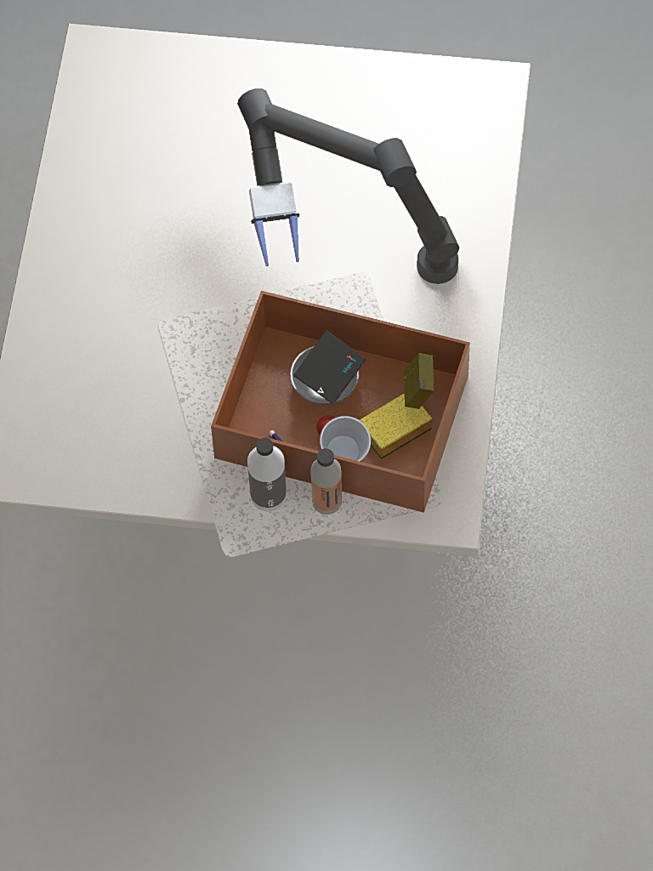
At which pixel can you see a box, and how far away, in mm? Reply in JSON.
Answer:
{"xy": [418, 380], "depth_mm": 5254}

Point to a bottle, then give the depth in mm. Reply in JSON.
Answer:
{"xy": [267, 476], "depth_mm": 5147}

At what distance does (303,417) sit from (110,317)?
42.6cm

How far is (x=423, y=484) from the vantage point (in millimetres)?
5163

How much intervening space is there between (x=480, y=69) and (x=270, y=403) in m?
0.86

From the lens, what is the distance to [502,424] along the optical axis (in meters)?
6.25

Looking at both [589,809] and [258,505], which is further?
[589,809]

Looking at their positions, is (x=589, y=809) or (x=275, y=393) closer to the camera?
(x=275, y=393)

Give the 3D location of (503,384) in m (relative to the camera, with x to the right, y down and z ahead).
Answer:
(0.385, -0.112, 6.304)

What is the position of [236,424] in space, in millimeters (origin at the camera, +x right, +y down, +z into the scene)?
(-165, -20, 5348)

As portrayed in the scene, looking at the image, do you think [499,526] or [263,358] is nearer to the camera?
[263,358]

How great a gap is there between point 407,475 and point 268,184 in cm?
60.4

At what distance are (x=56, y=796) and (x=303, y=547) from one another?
0.75 m

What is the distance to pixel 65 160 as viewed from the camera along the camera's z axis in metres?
5.65

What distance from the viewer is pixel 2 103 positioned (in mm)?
6694

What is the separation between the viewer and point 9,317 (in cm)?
547.6

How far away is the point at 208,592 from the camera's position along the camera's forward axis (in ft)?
19.91

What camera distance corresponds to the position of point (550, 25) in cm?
677.6

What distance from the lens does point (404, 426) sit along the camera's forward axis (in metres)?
5.29
